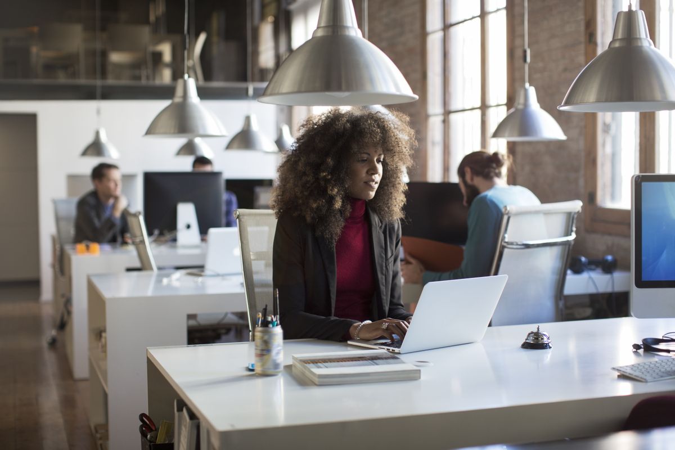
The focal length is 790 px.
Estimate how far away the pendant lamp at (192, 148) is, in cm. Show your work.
Endpoints: (175, 152), (214, 155)
Actual size ~ 39.3 cm
Size in the image = sqrt((214 - 175)**2 + (155 - 152)**2) = 39 px
Depth = focal length * actual size / size in the image = 790 * 39.3 / 39 = 796.1 cm
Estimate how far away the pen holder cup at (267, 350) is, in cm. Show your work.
Endpoints: (268, 326), (269, 375)
Actual size ~ 11.9 cm
Size in the image = sqrt((269 - 268)**2 + (375 - 326)**2) = 49 px
Depth = focal length * actual size / size in the image = 790 * 11.9 / 49 = 191.9 cm
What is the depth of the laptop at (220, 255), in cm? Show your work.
Endpoints: (222, 227), (222, 275)
Actual size ~ 25.9 cm
Size in the image = 275 - 227 = 48 px
Depth = focal length * actual size / size in the image = 790 * 25.9 / 48 = 426.3 cm
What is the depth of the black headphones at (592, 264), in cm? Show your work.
Endpoints: (569, 264), (617, 264)
Actual size ~ 25.9 cm
Size in the image = 617 - 569 = 48 px
Depth = focal length * actual size / size in the image = 790 * 25.9 / 48 = 426.3 cm
